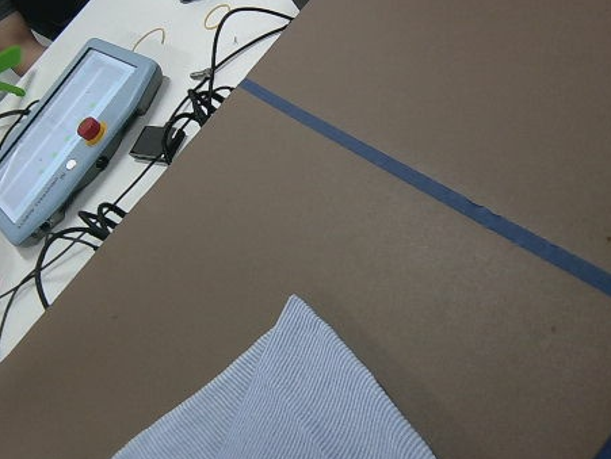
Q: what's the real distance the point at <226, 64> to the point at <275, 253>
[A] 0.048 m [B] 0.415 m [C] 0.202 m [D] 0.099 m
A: B
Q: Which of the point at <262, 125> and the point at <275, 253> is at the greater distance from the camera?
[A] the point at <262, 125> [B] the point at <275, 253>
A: A
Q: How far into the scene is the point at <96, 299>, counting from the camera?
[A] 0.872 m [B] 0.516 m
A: B
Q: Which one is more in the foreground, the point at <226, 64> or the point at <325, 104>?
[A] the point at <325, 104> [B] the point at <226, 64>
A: A
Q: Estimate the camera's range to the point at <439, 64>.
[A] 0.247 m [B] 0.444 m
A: B
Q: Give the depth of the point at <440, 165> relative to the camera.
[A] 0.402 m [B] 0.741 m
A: A
